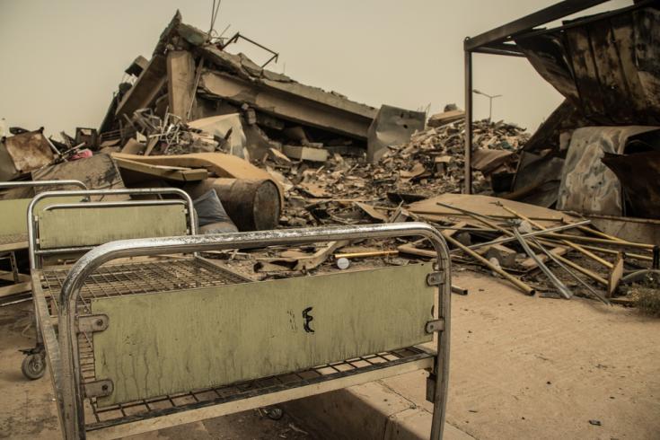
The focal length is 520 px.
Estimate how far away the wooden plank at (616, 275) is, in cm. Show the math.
Opposite edges: (623, 255), (607, 294)
Physical size ≈ 35.3 cm
Size in the image = √((623 - 607)² + (294 - 255)²) = 42 px
Depth = focal length × physical size / size in the image = 520 × 35.3 / 42 = 437.0 cm
